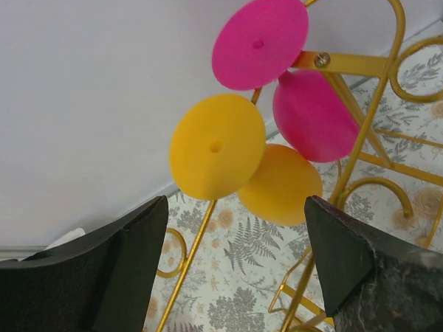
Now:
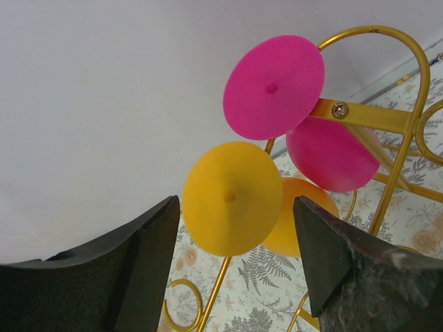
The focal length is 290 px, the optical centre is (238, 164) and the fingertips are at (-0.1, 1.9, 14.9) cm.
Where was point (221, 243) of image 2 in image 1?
[207, 187]
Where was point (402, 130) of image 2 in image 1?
[378, 74]
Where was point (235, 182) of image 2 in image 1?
[220, 131]
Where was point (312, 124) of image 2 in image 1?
[297, 84]
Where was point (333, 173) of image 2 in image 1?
[316, 141]
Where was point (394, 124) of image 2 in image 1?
[371, 69]
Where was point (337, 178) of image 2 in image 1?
[320, 146]
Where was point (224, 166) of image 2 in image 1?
[210, 117]
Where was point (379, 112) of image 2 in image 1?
[358, 61]
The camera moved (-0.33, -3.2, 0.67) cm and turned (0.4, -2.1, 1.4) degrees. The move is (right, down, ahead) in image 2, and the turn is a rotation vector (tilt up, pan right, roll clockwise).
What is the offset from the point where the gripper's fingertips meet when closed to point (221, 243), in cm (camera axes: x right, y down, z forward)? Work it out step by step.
Same point in image 1: (207, 187)
Lens distortion: small
With the camera's turn undone = (207, 187) rotated by (-0.4, 2.1, -1.4) degrees = (218, 190)
Disparity in y = 190 − 243 = -53 px
Pixels from centre = 190 − 164 = 26 px
Depth = (focal length × move down − pixels from centre × move ahead) / disparity = (290 × (-3.2) − 26 × 0.67) / (-53) = (-928 − 17.42) / (-53) = -945.42 / (-53) = 17.8 cm
Right of the camera = (x − centre x) × depth / focal length = (221 − 238) × 17.8 / 290 = -1.0 cm
Down from the camera = (y − centre y) × depth / focal length = (243 − 164) × 17.8 / 290 = 4.8 cm
From the fingertips = (right, down, depth) − fingertips = (-1.0, 4.8, 17.8) − (-0.1, 1.9, 14.9) = (-0.9, 2.9, 2.9) cm
Between the fingers? no
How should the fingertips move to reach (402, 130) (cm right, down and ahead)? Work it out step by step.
Same point in image 1: (378, 74)
Lens distortion: small
With the camera's turn undone = (378, 74) rotated by (-0.4, 2.1, -1.4) degrees = (389, 71)
Disparity in y = 71 − 130 = -59 px
Pixels from centre = 71 − 164 = -93 px
Depth = (focal length × move down − pixels from centre × move ahead) / disparity = (290 × (-3.2) − (-93) × 0.67) / (-59) = (-928 − (-62.31)) / (-59) = -865.69 / (-59) = 14.7 cm
Right of the camera = (x − centre x) × depth / focal length = (402 − 238) × 14.7 / 290 = 8.3 cm
Down from the camera = (y − centre y) × depth / focal length = (130 − 164) × 14.7 / 290 = -1.7 cm
From the fingertips = (right, down, depth) − fingertips = (8.3, -1.7, 14.7) − (-0.1, 1.9, 14.9) = (8.4, -3.6, -0.2) cm
Between the fingers? no
